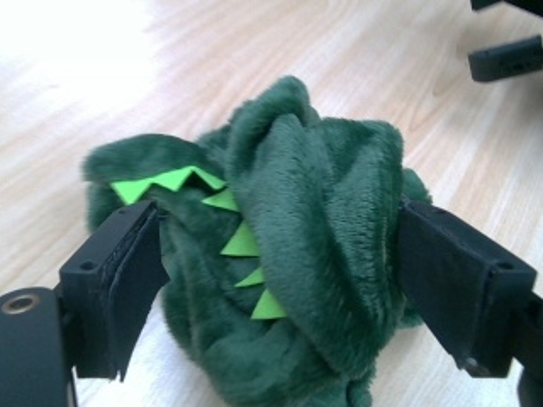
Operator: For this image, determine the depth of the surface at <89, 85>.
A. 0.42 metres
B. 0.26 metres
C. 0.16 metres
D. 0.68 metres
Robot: B
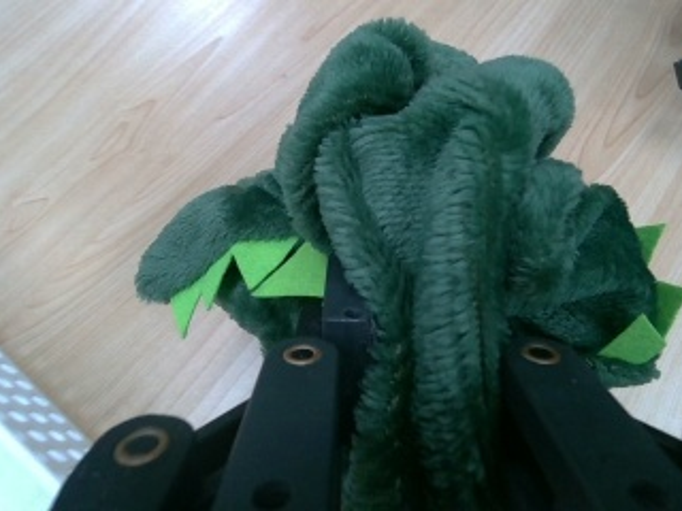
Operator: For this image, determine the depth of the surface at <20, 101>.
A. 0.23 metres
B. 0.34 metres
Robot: B
